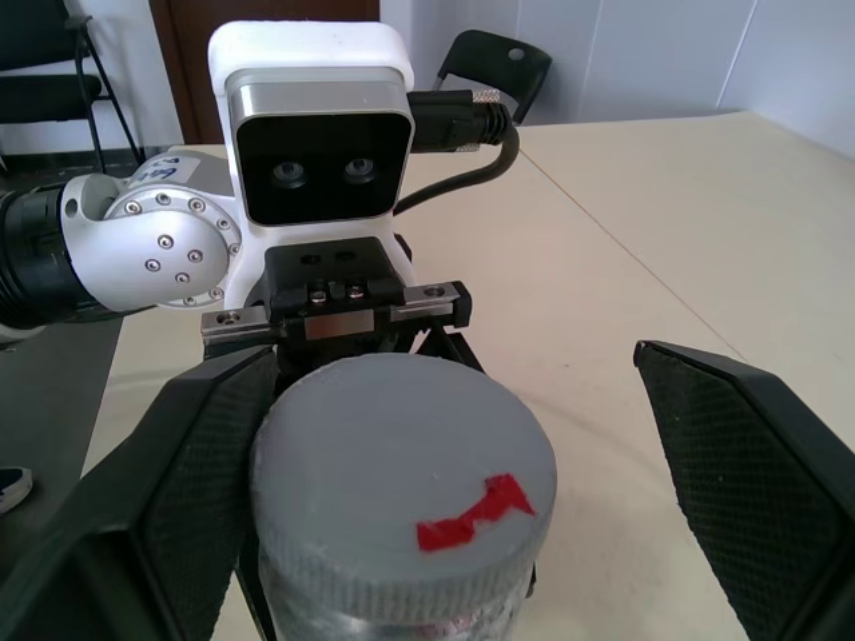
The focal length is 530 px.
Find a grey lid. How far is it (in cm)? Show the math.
Pixel: (400, 468)
Edge pixels: (251, 497), (555, 497)
Span in pixels = 555 - 251 = 304 px
True span ≈ 4.3 cm
Distance from the camera = focal length × true span / span in pixels = 530 × 4.3 / 304 = 7.5 cm
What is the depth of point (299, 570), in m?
0.07
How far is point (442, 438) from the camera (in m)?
0.08
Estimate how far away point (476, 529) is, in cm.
6.8
